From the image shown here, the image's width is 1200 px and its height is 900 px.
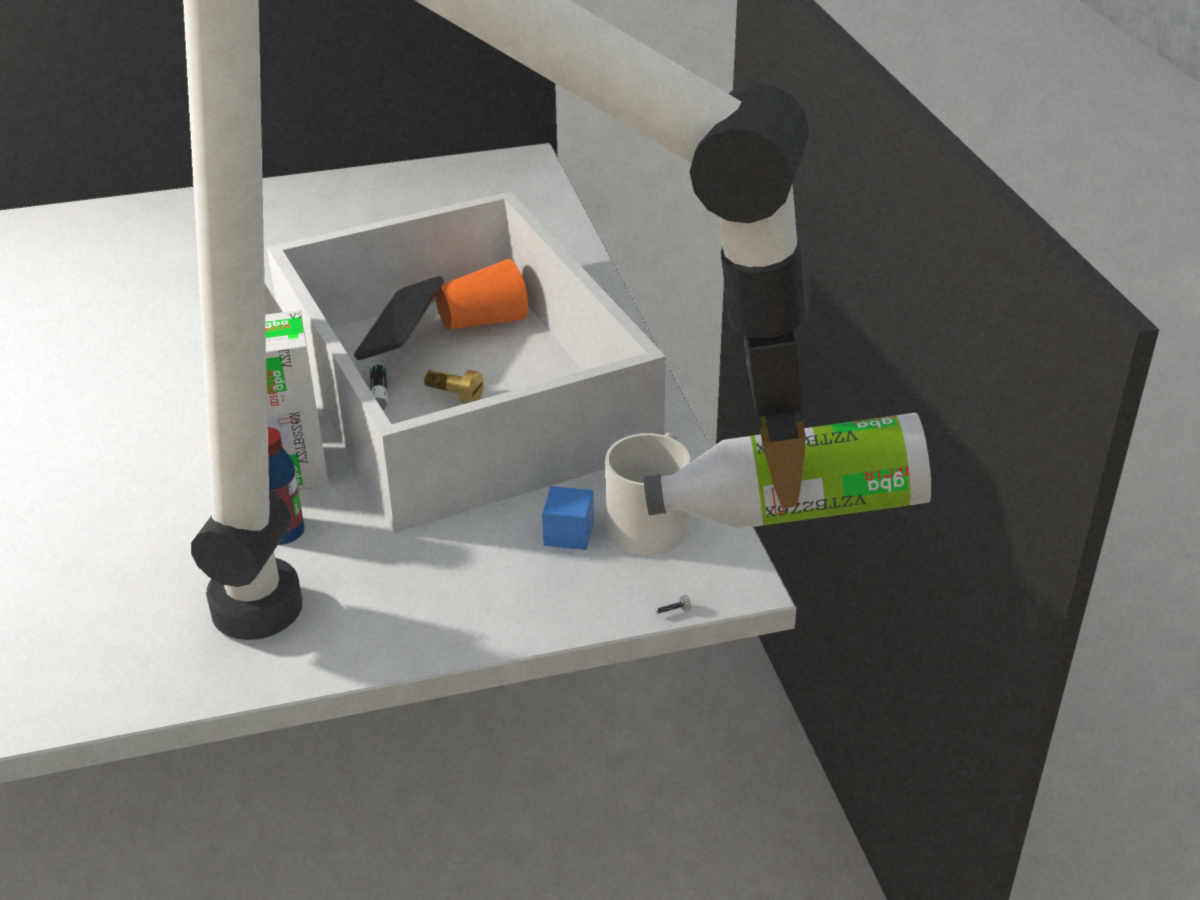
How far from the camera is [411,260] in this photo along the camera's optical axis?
67.96 inches

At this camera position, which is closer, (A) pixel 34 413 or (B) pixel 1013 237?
(B) pixel 1013 237

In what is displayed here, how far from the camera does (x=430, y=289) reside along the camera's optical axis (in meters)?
1.665

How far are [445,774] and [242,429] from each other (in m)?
1.214

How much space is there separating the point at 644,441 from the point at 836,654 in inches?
32.82

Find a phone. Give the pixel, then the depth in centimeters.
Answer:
(399, 318), 163.7 centimeters

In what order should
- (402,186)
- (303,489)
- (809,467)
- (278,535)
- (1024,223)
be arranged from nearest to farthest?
(809,467) < (278,535) < (1024,223) < (303,489) < (402,186)

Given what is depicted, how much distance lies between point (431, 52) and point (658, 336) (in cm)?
135.5

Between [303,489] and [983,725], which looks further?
[983,725]

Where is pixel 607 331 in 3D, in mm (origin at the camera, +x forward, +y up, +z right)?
(1551, 126, 8)

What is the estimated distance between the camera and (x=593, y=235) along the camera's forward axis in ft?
6.258

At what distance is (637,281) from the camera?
346.7 centimetres

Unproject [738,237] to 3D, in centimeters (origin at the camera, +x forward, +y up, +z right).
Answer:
(93.4, 13.7, 8.9)

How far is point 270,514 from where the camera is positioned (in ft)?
4.215

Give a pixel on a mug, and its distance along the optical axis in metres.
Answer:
(630, 498), 1.365 metres

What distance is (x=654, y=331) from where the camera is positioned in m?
3.291

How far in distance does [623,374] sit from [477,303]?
0.966 feet

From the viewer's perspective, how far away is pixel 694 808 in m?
2.222

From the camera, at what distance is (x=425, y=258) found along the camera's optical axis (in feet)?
5.687
